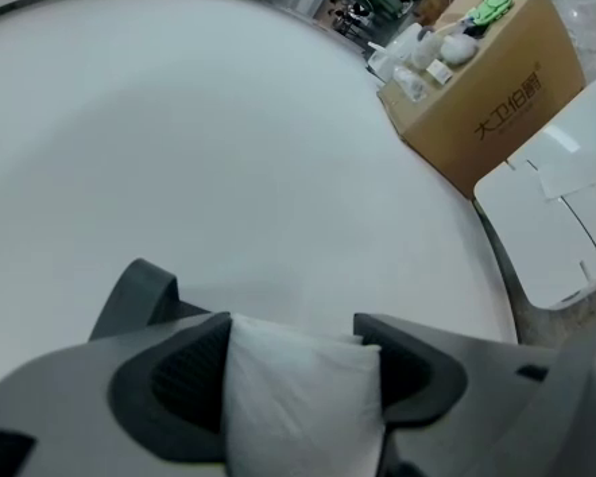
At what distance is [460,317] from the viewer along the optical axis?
1.131ft

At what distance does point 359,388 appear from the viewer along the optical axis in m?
0.09

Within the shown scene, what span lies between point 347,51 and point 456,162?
199.4cm

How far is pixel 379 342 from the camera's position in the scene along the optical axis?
99 millimetres

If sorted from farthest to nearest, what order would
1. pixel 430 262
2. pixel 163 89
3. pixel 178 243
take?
pixel 430 262 → pixel 163 89 → pixel 178 243

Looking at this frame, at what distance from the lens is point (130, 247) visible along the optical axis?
146mm

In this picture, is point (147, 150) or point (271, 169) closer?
point (147, 150)

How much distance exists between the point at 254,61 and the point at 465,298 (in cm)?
81.9

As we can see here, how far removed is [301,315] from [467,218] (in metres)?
0.78

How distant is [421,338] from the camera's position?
7.7cm

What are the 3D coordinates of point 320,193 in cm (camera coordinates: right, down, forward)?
(3.4, -6.7, 29.6)

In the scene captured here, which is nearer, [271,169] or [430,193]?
[271,169]

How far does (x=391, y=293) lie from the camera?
10.91 inches

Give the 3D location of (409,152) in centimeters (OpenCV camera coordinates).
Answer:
(39.9, -29.7, 63.1)

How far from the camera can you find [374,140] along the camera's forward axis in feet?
1.69

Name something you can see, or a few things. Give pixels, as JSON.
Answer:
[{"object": "soft white toilet paper roll", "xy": [295, 427]}]

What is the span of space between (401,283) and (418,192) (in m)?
0.33

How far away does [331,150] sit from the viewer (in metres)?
0.37
